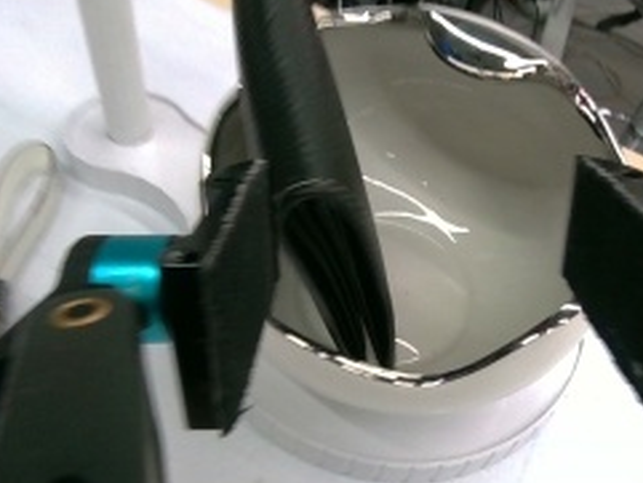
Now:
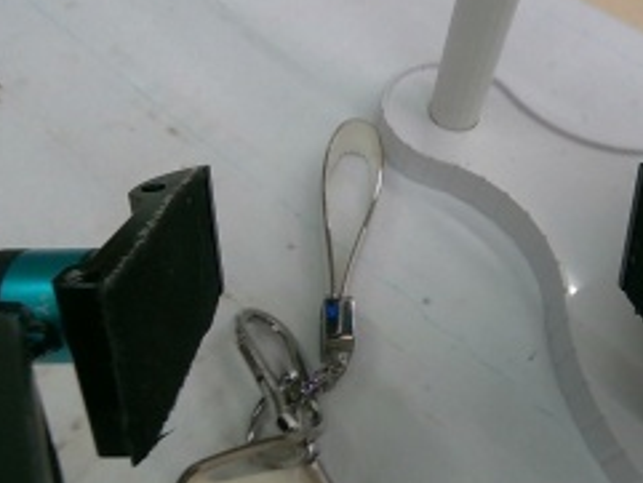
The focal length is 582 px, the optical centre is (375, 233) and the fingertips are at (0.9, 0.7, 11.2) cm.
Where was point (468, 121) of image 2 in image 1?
[134, 135]
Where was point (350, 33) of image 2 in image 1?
[57, 73]
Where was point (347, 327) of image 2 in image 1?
out of view
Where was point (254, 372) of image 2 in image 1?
out of view
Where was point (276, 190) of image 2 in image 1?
out of view
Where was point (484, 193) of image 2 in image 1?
[147, 191]
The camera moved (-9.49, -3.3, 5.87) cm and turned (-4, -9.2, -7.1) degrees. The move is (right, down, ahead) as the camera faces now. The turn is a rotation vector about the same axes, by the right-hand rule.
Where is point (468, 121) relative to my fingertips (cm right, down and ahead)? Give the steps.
Same point in image 1: (134, 135)
Lens distortion: small
Without the rotation = (134, 135) rotated by (4, 9.2, 7.1) degrees = (250, 76)
Shift in x = 250 - 468 = -218 px
Pixels from centre = 250 - 375 = -125 px
Depth = (focal length * move right - pixels from centre * move ahead) / shift = (582 * (-9.49) - (-125) * 5.87) / (-218) = (-5523.18 - (-733.75)) / (-218) = -4789.43 / (-218) = 22.0 cm
Right of the camera = (x - centre x) * depth / focal length = (468 - 375) * 22.0 / 582 = 3.5 cm
Down from the camera = (y - centre y) * depth / focal length = (121 - 233) * 22.0 / 582 = -4.2 cm
Offset = (right, down, depth) - fingertips = (3.5, -4.2, 22.0) - (0.9, 0.7, 11.2) = (2.6, -4.9, 10.8) cm
Between the fingers? no
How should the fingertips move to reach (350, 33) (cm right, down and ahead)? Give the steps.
Same point in image 1: (57, 73)
Lens distortion: small
Without the rotation = (57, 73) rotated by (4, 9.2, 7.1) degrees = (187, 10)
Shift in x = 187 - 350 = -163 px
Pixels from centre = 187 - 375 = -188 px
Depth = (focal length * move right - pixels from centre * move ahead) / shift = (582 * (-9.49) - (-188) * 5.87) / (-163) = (-5523.18 - (-1103.56)) / (-163) = -4419.62 / (-163) = 27.1 cm
Right of the camera = (x - centre x) * depth / focal length = (350 - 375) * 27.1 / 582 = -1.2 cm
Down from the camera = (y - centre y) * depth / focal length = (33 - 233) * 27.1 / 582 = -9.3 cm
Offset = (right, down, depth) - fingertips = (-1.2, -9.3, 27.1) - (0.9, 0.7, 11.2) = (-2.1, -10.0, 15.9) cm
Between the fingers? no
